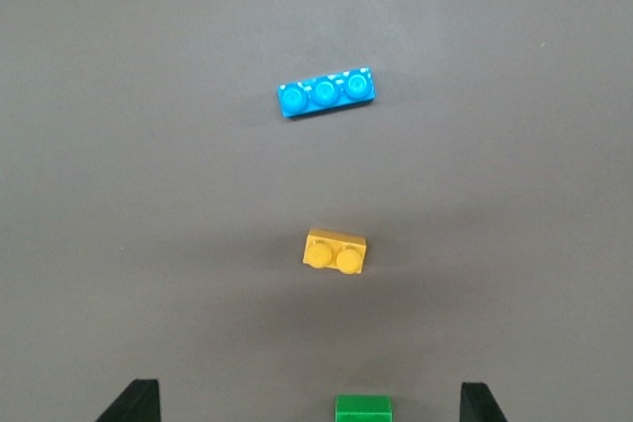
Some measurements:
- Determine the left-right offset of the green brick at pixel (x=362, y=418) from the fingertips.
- right 0.03 m
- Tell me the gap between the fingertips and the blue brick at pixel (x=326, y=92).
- 0.37 m
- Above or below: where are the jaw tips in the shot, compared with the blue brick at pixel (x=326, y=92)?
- below
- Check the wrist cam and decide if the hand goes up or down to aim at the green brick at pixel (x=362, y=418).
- down
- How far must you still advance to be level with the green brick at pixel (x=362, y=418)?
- 0.38 m
